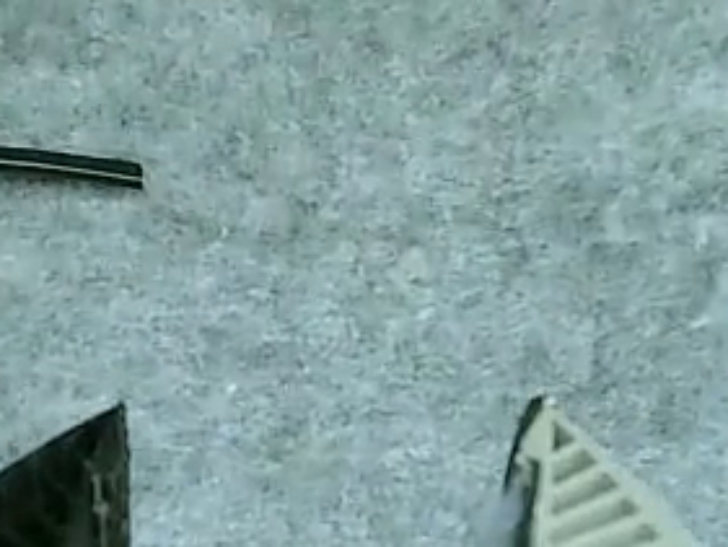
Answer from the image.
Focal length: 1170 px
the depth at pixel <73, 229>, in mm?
195
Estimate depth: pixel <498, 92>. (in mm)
197
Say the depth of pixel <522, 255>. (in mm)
208
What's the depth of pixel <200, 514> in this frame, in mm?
217
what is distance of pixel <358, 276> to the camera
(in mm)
205
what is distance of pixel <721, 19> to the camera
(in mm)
198
